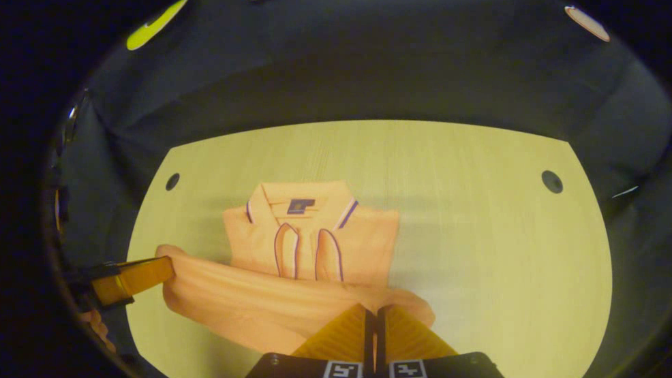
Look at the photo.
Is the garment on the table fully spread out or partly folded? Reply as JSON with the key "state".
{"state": "partly folded"}
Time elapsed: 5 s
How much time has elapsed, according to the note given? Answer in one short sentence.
The elapsed time is 5 seconds.
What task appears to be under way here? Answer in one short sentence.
A garment appears to be being folded using grippers.
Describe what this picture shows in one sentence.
A wide-angle view looks down on a partly folded orange shirt on a pale wooden table, with yellow-orange gripper jaws at the bottom and another gripper at the left.
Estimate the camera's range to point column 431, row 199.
The photo places point column 431, row 199 at a depth of 0.326 m.
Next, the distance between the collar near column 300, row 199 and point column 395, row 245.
The distance of the collar near column 300, row 199 from point column 395, row 245 is about 0.177 m.
